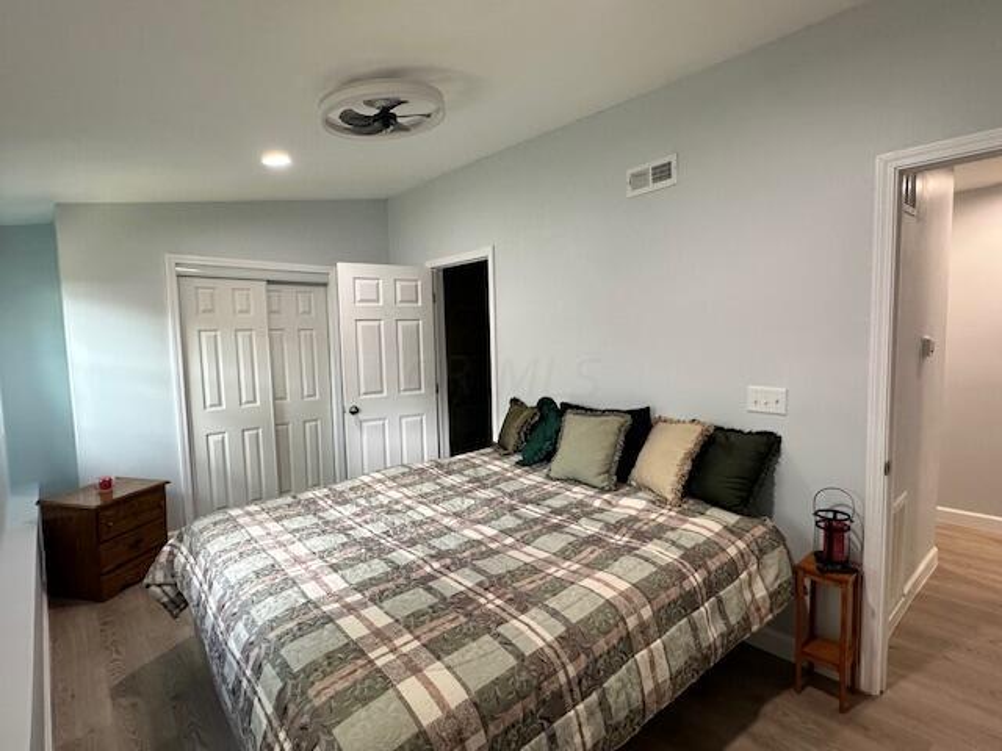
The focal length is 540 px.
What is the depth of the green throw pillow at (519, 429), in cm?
324.2
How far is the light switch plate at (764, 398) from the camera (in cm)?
232.8
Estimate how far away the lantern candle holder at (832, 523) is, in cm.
209.4
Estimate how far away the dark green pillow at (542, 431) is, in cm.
301.9
